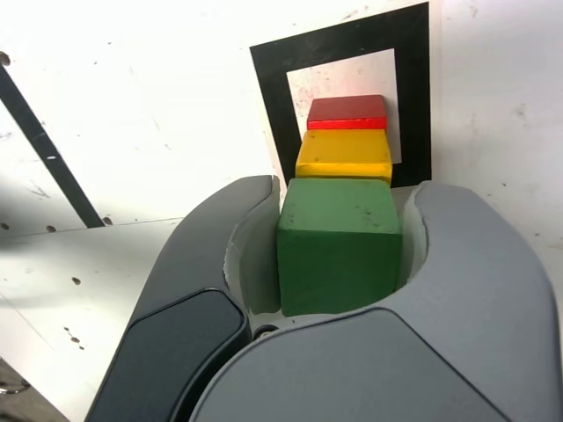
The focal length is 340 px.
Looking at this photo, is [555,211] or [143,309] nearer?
[143,309]

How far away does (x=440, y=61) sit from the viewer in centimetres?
18.7

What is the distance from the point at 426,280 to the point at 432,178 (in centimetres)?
18.0

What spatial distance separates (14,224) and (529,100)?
1.366 ft

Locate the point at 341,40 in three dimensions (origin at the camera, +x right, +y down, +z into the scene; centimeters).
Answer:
(3.5, -9.5, 19.0)

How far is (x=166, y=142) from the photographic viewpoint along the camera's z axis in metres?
0.244

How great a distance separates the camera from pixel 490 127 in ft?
0.662

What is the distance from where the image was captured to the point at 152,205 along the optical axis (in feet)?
0.914

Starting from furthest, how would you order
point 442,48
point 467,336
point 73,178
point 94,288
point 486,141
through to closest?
1. point 94,288
2. point 73,178
3. point 486,141
4. point 442,48
5. point 467,336

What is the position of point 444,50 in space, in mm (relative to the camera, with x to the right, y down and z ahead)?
(90, -87, 184)

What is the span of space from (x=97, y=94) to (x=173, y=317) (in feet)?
0.712

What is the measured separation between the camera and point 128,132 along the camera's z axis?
24.5 centimetres

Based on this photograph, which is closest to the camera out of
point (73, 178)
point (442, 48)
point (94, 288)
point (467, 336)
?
point (467, 336)

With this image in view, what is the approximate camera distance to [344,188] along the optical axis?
0.439ft

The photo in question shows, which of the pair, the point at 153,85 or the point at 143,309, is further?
the point at 153,85

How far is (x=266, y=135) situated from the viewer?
0.229 metres

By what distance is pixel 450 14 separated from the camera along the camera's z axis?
0.175m

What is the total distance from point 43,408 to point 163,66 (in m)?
3.012

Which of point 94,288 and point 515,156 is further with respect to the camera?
point 94,288

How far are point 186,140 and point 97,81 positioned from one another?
0.224ft

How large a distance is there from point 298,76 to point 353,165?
3.45 inches

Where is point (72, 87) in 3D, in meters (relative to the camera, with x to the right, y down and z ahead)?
(-0.141, -0.085, 0.232)

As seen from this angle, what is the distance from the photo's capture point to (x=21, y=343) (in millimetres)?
449
